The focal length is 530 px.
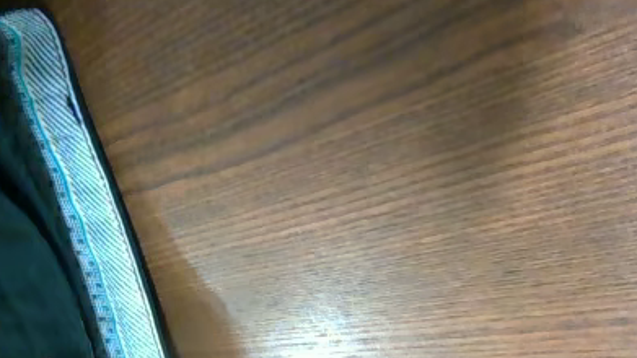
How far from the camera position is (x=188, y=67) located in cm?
16.6

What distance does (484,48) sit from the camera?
125 mm

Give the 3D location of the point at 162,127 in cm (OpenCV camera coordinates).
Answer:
(-5.4, -1.8, 18.2)

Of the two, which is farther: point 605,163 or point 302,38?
point 302,38

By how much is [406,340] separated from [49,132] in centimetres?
14.5

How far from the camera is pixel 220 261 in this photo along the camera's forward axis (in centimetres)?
19.5

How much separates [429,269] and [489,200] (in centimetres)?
2.9

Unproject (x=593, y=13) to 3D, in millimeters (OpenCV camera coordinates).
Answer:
(58, -35, 112)

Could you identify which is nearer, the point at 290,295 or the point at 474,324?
the point at 474,324

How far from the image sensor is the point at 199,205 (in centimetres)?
18.9

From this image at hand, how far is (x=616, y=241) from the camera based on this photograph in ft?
0.419

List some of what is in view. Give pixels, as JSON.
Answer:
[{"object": "band", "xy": [88, 248]}]

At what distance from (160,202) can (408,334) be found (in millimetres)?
101

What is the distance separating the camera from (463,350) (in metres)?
0.161

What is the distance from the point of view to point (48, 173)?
19.3cm

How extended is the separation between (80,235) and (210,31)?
0.099 m

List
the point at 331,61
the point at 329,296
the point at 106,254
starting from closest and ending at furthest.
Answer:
the point at 331,61
the point at 329,296
the point at 106,254

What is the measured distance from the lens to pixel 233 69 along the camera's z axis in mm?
159
